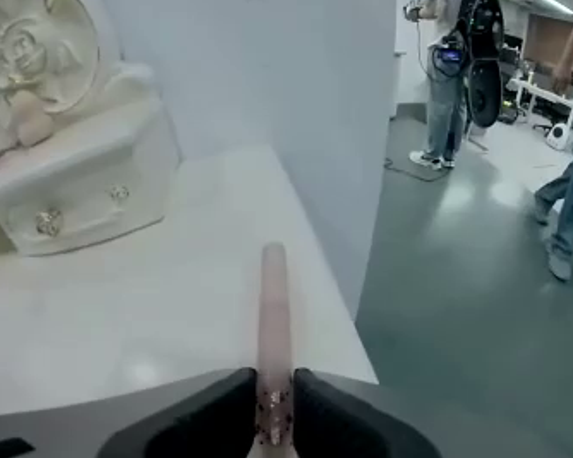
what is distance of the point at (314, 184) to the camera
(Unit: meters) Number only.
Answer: 0.416
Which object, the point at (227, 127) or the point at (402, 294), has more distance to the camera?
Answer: point at (402, 294)
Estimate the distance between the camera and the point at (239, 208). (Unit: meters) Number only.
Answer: 0.245
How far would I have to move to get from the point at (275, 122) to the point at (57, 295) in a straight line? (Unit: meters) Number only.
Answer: 0.315
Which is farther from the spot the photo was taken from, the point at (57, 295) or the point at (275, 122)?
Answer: point at (275, 122)
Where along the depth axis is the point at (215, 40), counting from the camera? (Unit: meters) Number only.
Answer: 0.254
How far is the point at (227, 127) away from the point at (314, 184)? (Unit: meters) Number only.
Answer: 0.165
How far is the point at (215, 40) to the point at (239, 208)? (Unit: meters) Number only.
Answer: 0.199
